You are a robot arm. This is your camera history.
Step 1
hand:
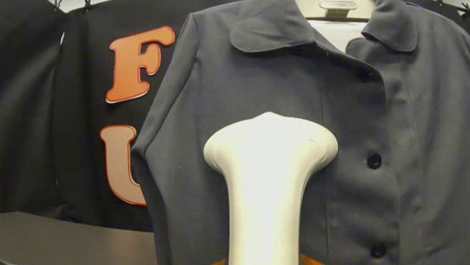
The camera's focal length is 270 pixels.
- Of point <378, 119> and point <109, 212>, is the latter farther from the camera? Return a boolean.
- True
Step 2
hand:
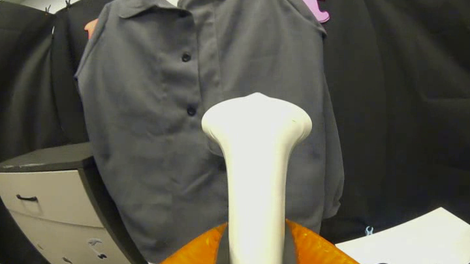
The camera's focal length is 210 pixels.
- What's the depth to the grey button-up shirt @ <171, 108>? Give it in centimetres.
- ~32.0 cm.
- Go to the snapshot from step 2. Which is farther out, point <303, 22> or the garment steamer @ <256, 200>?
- Point <303, 22>.
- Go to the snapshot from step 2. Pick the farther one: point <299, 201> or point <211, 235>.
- Point <299, 201>.
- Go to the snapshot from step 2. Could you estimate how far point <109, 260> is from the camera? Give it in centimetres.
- ~38.0 cm.
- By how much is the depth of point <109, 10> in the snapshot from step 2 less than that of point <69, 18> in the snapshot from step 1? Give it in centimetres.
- 71.1 cm.
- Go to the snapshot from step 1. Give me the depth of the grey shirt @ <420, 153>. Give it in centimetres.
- ~22.2 cm.
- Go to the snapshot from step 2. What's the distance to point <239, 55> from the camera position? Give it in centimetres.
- ~31.3 cm.
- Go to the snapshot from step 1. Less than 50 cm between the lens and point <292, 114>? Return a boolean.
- True
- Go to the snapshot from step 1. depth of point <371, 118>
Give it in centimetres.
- ~23.9 cm.
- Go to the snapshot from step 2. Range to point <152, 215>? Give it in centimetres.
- ~32.3 cm.
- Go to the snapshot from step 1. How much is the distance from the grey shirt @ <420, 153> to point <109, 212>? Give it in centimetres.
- ~103.2 cm.
